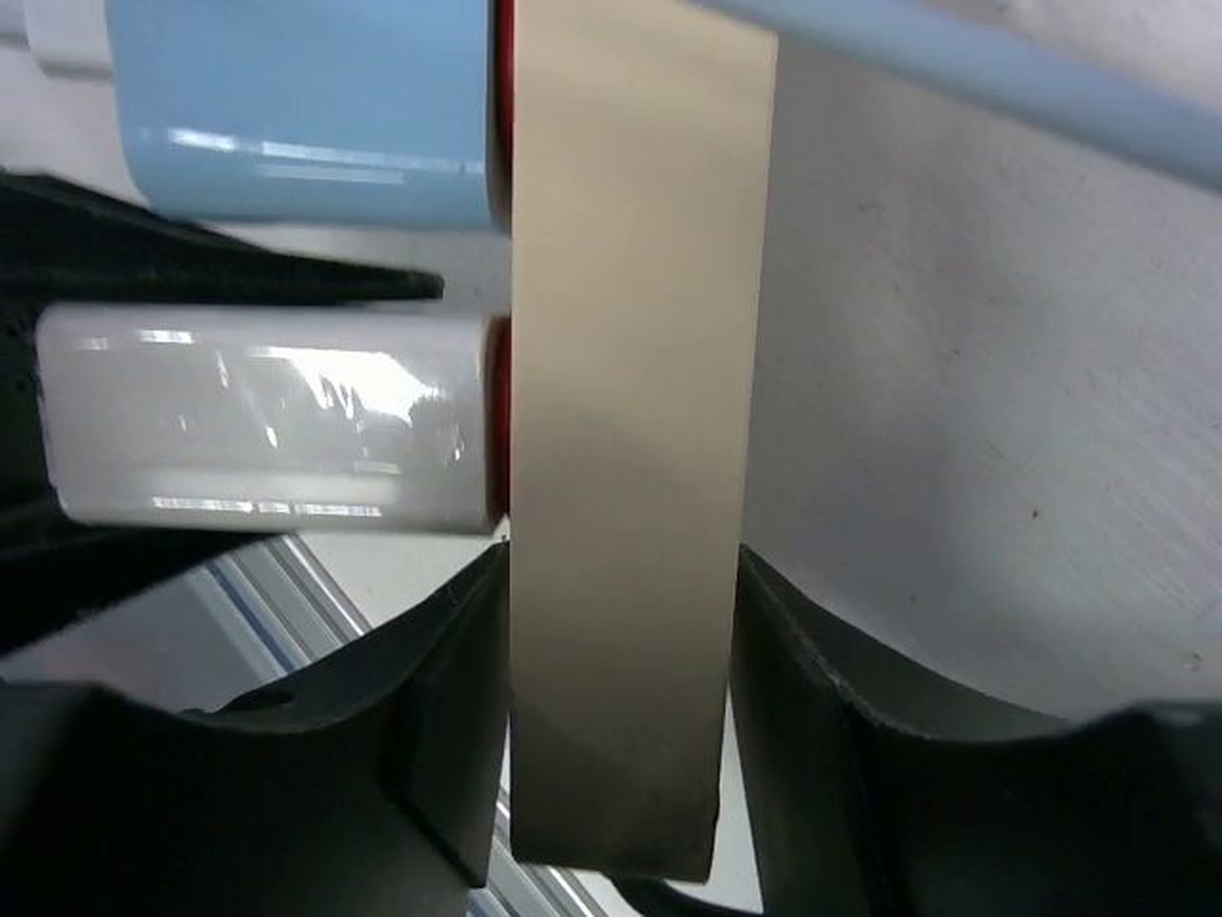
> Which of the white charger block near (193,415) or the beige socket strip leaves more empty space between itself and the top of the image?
The white charger block.
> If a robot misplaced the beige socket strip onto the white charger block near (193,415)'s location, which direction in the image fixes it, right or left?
Right.
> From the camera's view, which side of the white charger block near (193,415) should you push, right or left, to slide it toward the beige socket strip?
Left.
